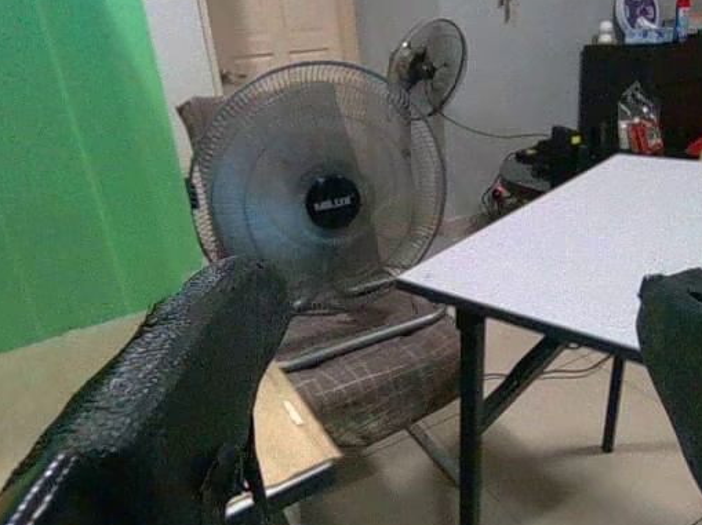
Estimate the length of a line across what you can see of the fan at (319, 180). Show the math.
Real size ≈ 43.0 cm
Edges: (212, 119), (429, 244)
Size in the image = √((429 − 212)² + (244 − 119)²) = 250 px
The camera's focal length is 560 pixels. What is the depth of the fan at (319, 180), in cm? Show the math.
Distance from the camera = focal length × real size / size in the image = 560 × 43.0 / 250 = 96.3 cm
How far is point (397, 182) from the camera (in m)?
0.981
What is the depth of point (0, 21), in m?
0.484
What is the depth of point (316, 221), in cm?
91.5
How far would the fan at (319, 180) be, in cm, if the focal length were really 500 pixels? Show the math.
Distance from the camera = focal length × real size / size in the image = 500 × 43.0 / 250 = 86.0 cm
